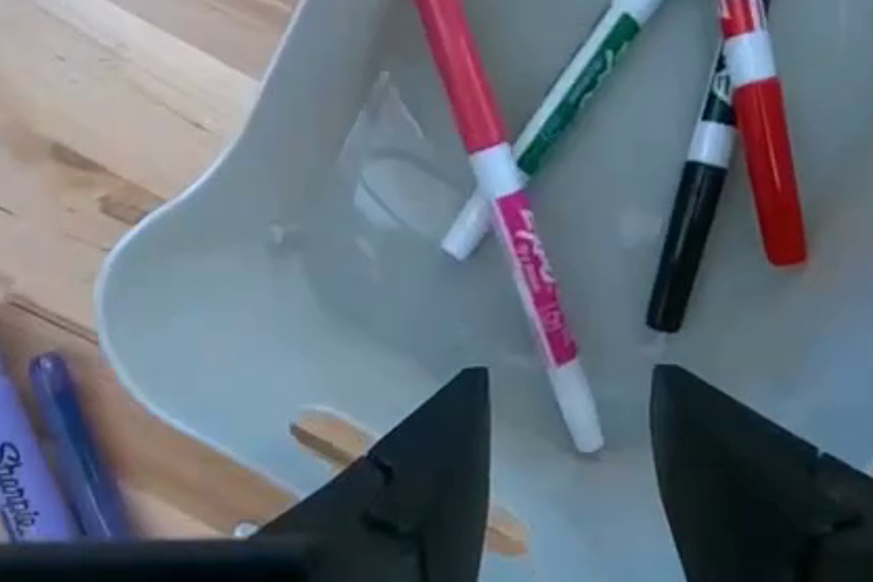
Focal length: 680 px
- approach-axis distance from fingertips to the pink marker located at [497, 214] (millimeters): 76
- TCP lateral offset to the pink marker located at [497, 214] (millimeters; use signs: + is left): 15
